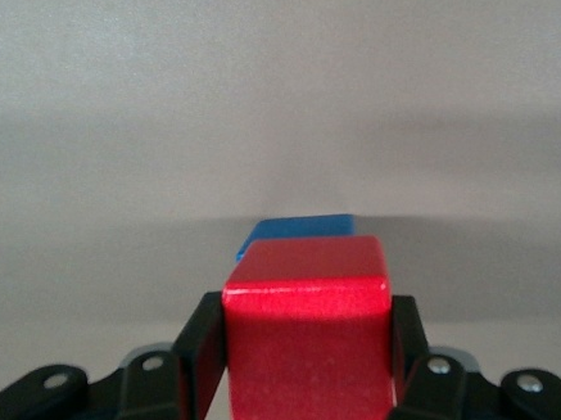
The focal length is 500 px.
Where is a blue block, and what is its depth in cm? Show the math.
Location: (319, 224)
Opposite edges: (244, 242), (353, 216)
Apparent size = sqrt((353 - 244)^2 + (242 - 216)^2) = 112 px
Physical size ≈ 5.4 cm
Depth = focal length * physical size / apparent size = 500 * 5.4 / 112 = 24.1 cm
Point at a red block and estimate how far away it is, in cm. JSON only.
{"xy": [307, 301], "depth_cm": 14.3}
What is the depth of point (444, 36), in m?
0.237
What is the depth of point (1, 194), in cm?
25.1
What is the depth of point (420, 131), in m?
0.243
